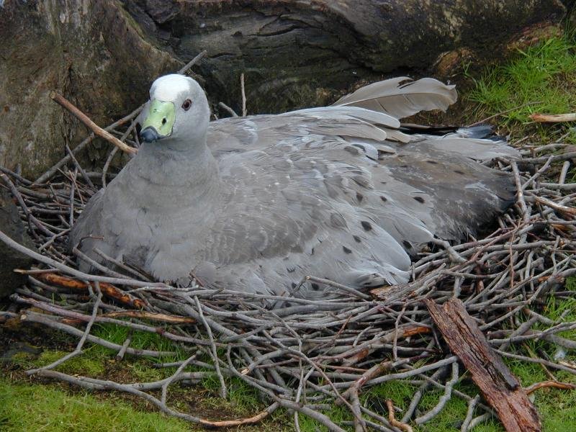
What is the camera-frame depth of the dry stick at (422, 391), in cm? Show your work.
Edge pixels: (448, 365), (403, 421)
True size across the view ≈ 42.6 cm
Apparent size = √((448 − 403)² + (421 − 365)²) = 72 px
Focal length ≈ 810 px
Depth = focal length × true size ÷ apparent size = 810 × 42.6 ÷ 72 = 479.2 cm
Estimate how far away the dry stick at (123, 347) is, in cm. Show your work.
Edge pixels: (132, 331), (117, 360)
True size across the view ≈ 19.9 cm
Apparent size = √((132 − 117)² + (360 − 331)²) = 33 px
Depth = focal length × true size ÷ apparent size = 810 × 19.9 ÷ 33 = 488.5 cm
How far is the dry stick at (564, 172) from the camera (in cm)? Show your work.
Edge pixels: (567, 160), (560, 184)
True size across the view ≈ 20.2 cm
Apparent size = √((567 − 560)² + (184 − 160)²) = 25 px
Depth = focal length × true size ÷ apparent size = 810 × 20.2 ÷ 25 = 654.5 cm
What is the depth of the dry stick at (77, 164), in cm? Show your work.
Edge pixels: (65, 145), (93, 189)
True size across the view ≈ 40.8 cm
Apparent size = √((93 − 65)² + (189 − 145)²) = 52 px
Depth = focal length × true size ÷ apparent size = 810 × 40.8 ÷ 52 = 635.5 cm
